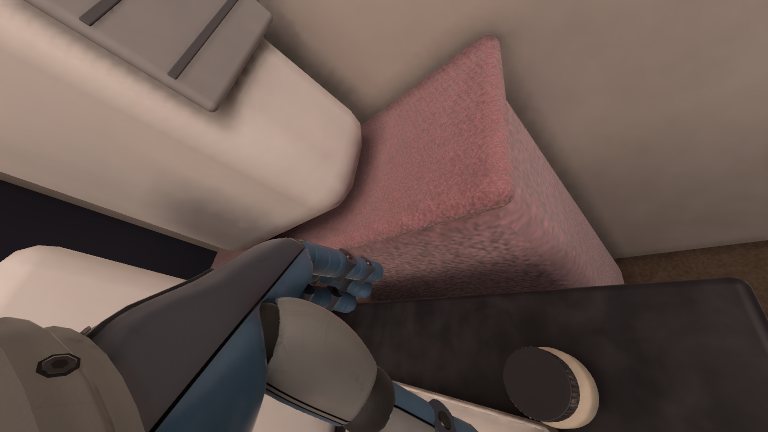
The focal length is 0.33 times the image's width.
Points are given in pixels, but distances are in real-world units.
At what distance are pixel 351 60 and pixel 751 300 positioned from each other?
534 mm

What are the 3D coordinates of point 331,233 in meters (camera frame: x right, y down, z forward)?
(-0.088, 0.029, 0.464)

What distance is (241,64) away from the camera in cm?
32.2

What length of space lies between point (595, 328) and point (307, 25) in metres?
0.542

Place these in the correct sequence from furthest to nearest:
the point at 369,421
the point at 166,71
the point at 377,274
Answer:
the point at 166,71 > the point at 377,274 > the point at 369,421

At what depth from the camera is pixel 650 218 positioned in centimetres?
73.0

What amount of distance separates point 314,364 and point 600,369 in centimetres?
31.3

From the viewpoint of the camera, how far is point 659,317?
0.249 metres

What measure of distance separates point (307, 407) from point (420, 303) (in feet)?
1.286

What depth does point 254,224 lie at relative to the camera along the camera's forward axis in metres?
0.514

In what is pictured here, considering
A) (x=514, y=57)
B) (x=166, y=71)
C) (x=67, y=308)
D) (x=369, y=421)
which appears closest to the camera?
(x=369, y=421)

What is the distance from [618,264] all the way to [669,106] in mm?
687

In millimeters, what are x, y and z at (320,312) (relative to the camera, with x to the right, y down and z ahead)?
(-18, 28, 80)

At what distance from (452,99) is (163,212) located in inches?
21.85

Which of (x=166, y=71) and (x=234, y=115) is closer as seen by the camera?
(x=166, y=71)

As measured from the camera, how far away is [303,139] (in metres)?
0.381

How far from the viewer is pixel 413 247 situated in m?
0.455

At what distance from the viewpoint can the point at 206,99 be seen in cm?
28.3

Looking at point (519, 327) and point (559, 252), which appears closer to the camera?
point (519, 327)

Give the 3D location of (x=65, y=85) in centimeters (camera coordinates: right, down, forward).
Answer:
(-31.4, -12.9, 27.2)

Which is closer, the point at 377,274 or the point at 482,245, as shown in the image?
the point at 377,274

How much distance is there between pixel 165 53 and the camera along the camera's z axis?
0.872 feet

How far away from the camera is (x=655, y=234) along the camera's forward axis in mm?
793
